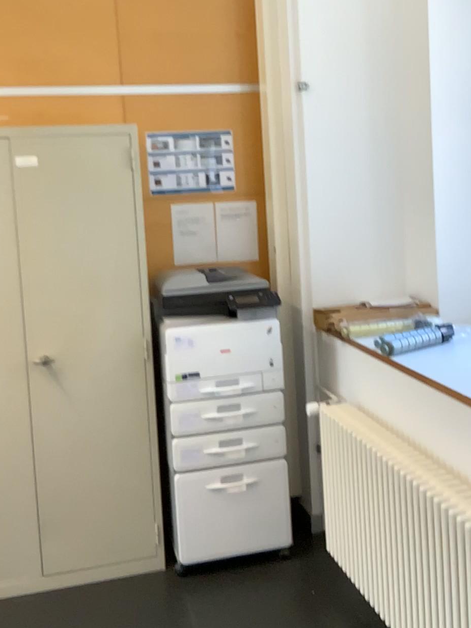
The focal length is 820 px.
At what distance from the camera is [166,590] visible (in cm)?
344

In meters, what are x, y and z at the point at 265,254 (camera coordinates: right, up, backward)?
(0.15, 0.29, -4.00)

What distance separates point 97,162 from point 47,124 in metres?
0.52

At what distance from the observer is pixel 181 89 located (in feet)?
12.7

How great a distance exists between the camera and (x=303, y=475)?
3.61 metres

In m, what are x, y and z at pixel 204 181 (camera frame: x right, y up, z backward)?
(-0.15, 0.64, -3.97)

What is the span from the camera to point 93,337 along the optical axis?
135 inches

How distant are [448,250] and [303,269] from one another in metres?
0.66

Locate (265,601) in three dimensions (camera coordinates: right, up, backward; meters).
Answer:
(0.12, -1.10, -3.27)

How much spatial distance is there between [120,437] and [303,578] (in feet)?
3.09

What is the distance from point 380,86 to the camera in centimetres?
366

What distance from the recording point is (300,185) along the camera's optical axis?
12.2 feet

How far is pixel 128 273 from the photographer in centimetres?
343

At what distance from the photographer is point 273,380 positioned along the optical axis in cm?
351

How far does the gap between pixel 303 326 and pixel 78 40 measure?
1.67 m

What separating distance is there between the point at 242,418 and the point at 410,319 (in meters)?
0.83

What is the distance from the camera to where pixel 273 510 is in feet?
11.8
